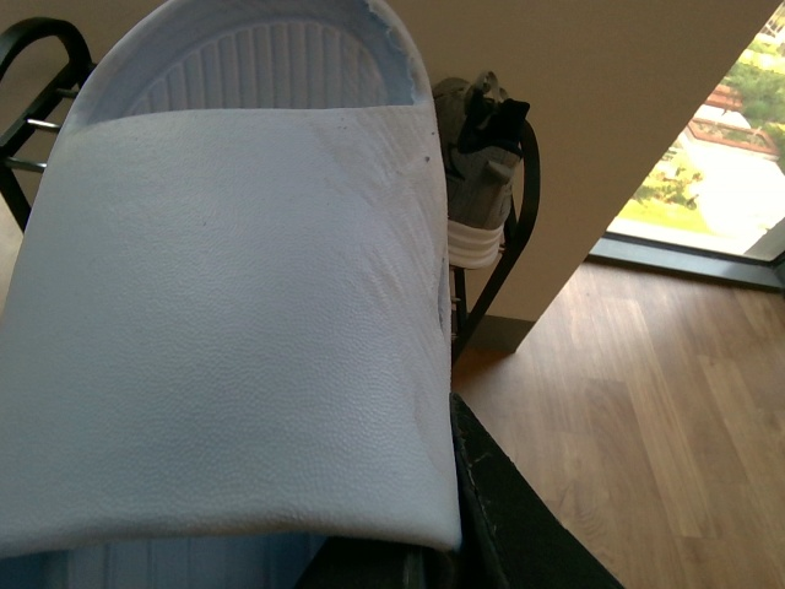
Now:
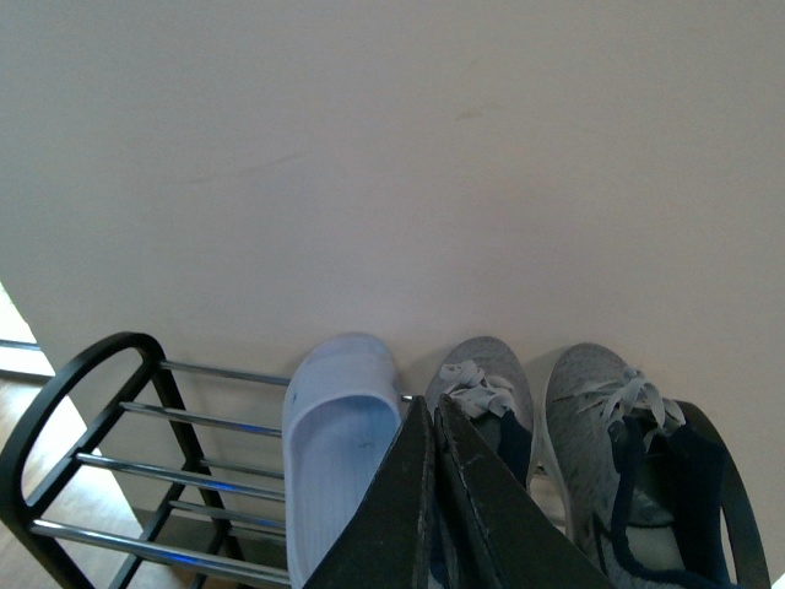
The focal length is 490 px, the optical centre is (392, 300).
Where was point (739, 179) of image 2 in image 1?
out of view
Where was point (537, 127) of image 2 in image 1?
out of view
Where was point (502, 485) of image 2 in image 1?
on the gripper
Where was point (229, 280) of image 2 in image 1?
out of view
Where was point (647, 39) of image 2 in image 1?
out of view
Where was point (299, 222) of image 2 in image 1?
out of view
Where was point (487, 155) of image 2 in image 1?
out of view
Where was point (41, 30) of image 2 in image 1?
out of view
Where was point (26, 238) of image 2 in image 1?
out of view
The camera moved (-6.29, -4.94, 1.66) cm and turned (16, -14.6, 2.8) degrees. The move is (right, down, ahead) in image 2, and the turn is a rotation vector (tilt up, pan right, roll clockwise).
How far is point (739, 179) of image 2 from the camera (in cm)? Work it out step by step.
In image 1: out of view, so can't triangulate
Estimated depth ≈ 35.1 cm
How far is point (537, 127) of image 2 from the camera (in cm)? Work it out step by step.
In image 1: out of view, so can't triangulate
Estimated depth ≈ 35.4 cm
